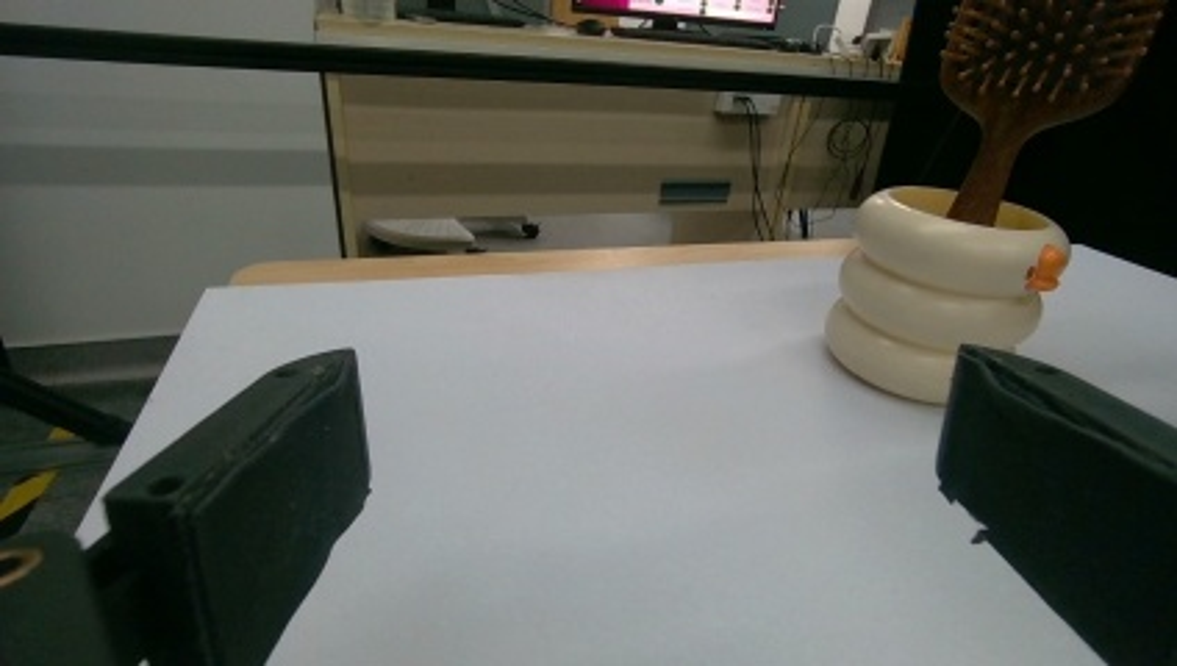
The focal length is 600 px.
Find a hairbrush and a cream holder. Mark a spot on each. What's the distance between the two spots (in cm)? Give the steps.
Hairbrush: pixel (1039, 59), depth ≈ 28.2 cm
Cream holder: pixel (942, 281), depth ≈ 29.2 cm
Gap across the image ≈ 11.2 cm
Depth gap = 29.2 − 28.2 = 1.0 cm
Distance = √(gap across the image² + depth gap²) = √(11.2² + 1.0²) = 11.2 cm
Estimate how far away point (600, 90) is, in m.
1.401
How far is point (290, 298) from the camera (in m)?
0.372
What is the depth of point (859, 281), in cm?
32.6
